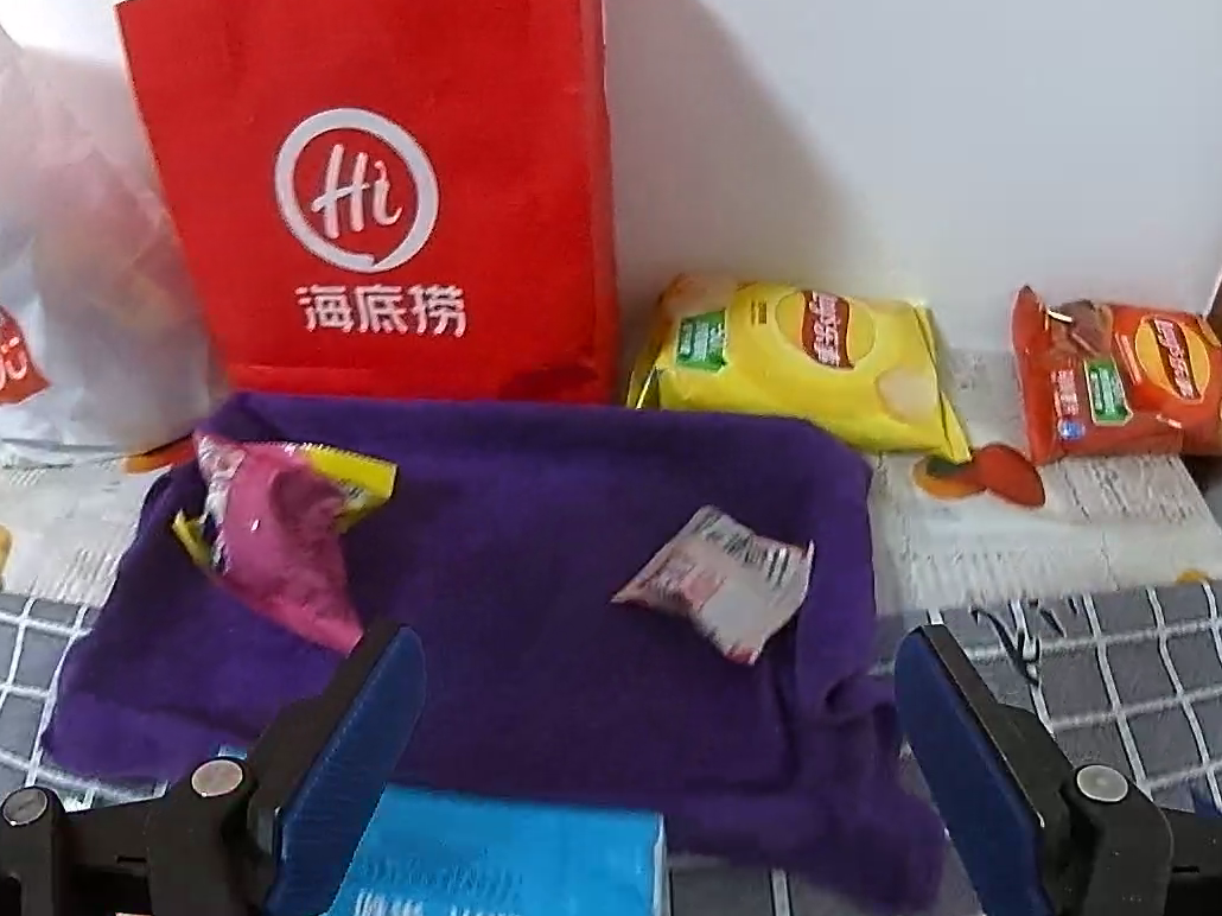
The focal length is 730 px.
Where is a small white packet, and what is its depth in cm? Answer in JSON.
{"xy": [720, 576], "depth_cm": 30.7}
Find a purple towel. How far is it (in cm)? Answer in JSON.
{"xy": [523, 511], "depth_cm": 35.8}
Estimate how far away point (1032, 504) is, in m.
0.37
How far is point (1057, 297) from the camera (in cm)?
45.1
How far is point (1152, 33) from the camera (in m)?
0.32
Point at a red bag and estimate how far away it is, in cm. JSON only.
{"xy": [379, 115], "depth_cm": 27.3}
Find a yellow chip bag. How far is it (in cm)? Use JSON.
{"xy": [853, 367], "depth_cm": 39.4}
